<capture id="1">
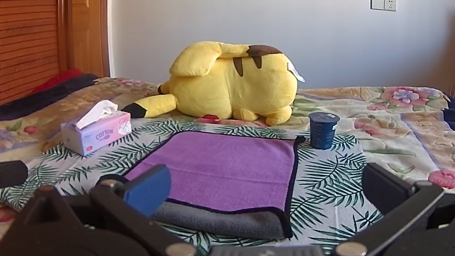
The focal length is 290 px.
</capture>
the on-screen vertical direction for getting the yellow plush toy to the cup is down
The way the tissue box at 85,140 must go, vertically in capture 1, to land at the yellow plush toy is up.
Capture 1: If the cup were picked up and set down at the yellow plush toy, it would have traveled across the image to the left.
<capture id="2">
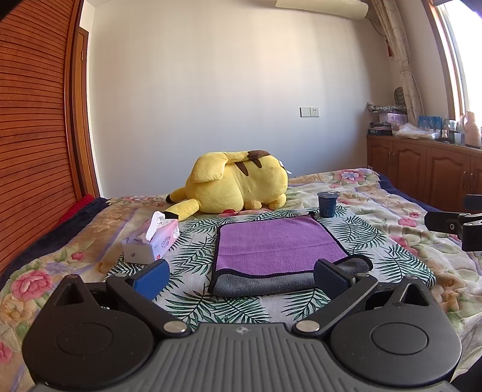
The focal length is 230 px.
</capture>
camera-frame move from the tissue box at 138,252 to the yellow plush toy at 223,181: 16.1 cm to the right, 18.8 cm up and 31.5 cm forward
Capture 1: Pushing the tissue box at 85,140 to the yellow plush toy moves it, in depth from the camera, farther
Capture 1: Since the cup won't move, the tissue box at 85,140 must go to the right in the image to meet it.
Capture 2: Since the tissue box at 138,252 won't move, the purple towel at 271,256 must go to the left in the image to meet it.
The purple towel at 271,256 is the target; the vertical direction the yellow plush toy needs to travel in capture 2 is down.
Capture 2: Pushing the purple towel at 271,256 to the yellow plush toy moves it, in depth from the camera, farther
